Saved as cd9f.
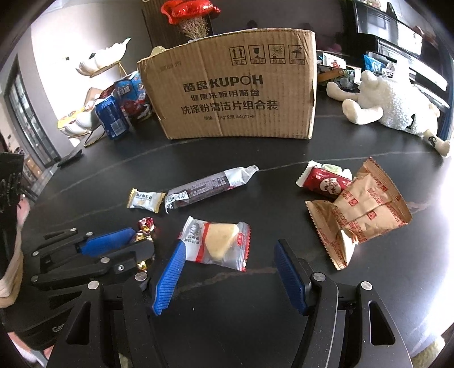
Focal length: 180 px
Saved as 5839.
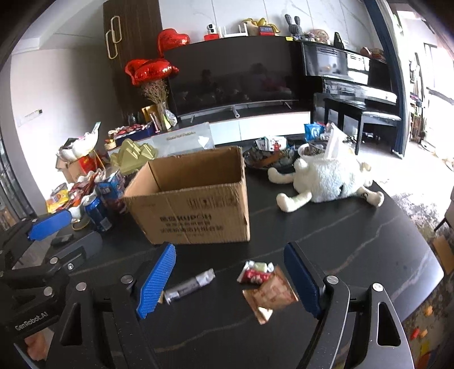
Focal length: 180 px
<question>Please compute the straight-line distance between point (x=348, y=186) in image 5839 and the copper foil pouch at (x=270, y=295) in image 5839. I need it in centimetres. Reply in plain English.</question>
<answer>They're about 33.2 cm apart.</answer>
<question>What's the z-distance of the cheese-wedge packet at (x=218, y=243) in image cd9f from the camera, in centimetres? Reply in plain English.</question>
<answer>It's roughly 13.8 cm from the lens.</answer>
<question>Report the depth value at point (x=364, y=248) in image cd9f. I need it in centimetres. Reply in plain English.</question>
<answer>Point (x=364, y=248) in image cd9f sits about 11.4 cm away.</answer>
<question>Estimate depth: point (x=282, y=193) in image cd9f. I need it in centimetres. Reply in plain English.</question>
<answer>Approximately 17.0 cm.</answer>
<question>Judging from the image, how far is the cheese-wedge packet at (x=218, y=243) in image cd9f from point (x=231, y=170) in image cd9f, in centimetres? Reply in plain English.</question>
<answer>That's roughly 7.6 cm.</answer>
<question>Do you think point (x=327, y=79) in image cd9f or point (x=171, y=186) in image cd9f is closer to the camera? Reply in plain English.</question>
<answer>Point (x=171, y=186) in image cd9f is nearer the lens.</answer>
